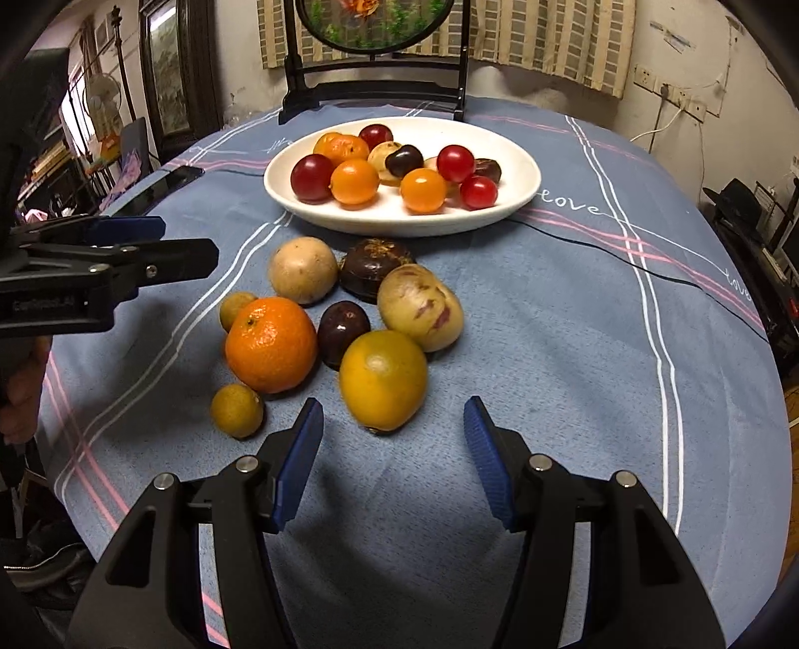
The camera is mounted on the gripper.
<question>The dark brown fruit at 370,260: which way does the tan round fruit at 231,305 have to move to get there, right or left?</question>
<answer>Right.</answer>
<question>If the robot picked up the dark brown fruit at 370,260 and carried it over to the speckled yellow fruit at 384,368, would it move up or down in the image?</question>
<answer>Down.</answer>
<question>Pretend the robot grabs the tan round fruit at 231,305 and brings it to the white plate at 506,154. Does the gripper carry it left or right in the frame?</question>
<answer>Right.</answer>
<question>Using the speckled yellow fruit at 384,368 as the baseline, is the white plate at 506,154 farther from the camera or closer to it?</question>
<answer>Farther.</answer>
<question>Imagine the robot picked up the white plate at 506,154 and placed it at the dark brown fruit at 370,260. Would it have moved the object closer to the camera or farther from the camera?</question>
<answer>Closer.</answer>
